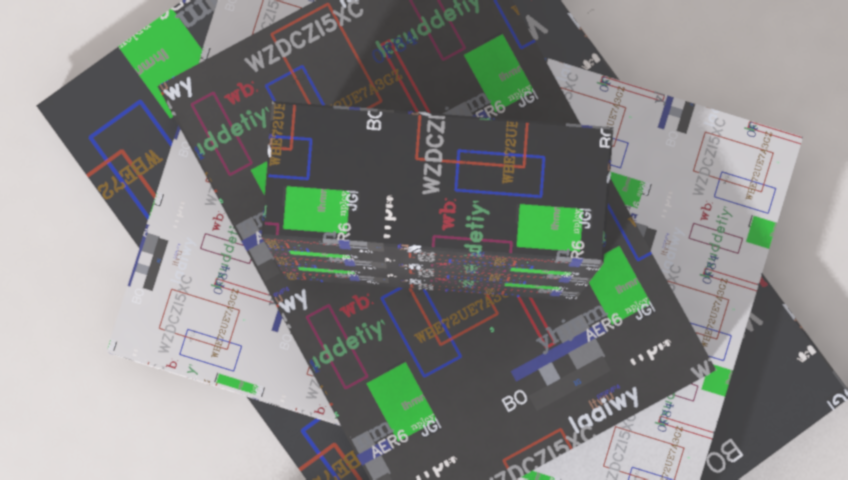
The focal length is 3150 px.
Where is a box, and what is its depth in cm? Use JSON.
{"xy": [436, 200], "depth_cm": 87.0}
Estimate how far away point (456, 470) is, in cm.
103.2
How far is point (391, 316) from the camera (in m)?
1.036
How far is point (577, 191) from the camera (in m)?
0.870
